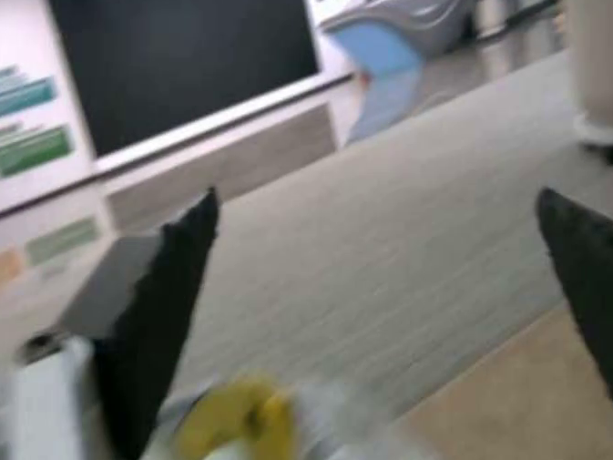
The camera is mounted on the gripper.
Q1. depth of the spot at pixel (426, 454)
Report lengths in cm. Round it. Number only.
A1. 70

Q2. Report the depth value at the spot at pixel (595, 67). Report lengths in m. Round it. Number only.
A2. 1.34

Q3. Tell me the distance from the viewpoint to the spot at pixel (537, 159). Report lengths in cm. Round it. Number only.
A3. 161

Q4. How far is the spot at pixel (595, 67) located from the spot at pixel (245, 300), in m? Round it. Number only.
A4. 1.27

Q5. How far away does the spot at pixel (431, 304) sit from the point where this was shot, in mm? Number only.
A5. 1058

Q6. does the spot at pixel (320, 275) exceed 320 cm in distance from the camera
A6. no

